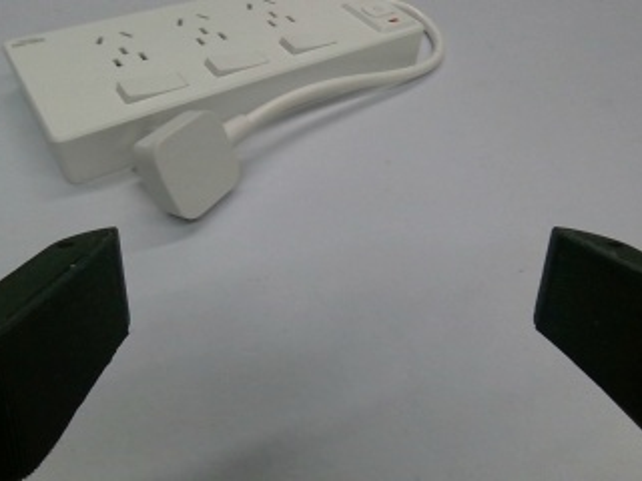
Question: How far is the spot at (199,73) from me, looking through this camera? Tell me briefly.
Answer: 20.4 cm, roughly.

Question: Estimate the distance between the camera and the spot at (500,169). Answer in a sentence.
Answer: It's 22.4 cm away.

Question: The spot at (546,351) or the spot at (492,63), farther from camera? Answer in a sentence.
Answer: The spot at (492,63) is the farther one.

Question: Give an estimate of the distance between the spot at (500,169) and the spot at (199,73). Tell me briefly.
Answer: Best guess: 15.6 cm.

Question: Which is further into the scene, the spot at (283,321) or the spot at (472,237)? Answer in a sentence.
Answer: The spot at (472,237) lies farther out.

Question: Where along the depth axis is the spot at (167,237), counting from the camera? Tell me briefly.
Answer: Depth: 17.4 cm.

